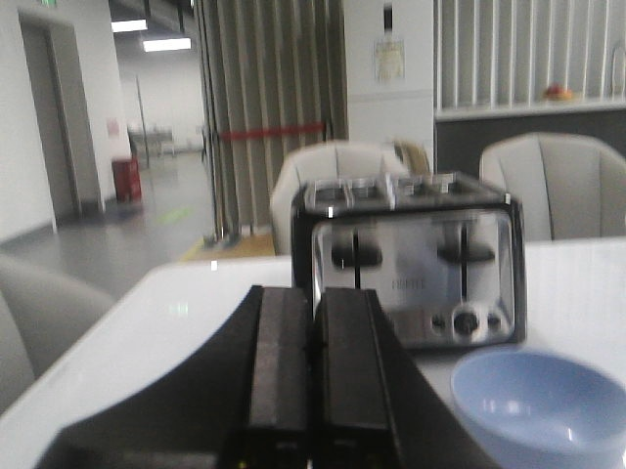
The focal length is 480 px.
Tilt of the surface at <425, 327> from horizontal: 68 degrees
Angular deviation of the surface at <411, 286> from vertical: 1 degree
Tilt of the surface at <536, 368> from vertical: 26 degrees
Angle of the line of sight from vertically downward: 75 degrees
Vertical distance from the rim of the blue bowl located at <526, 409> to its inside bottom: 2.1in
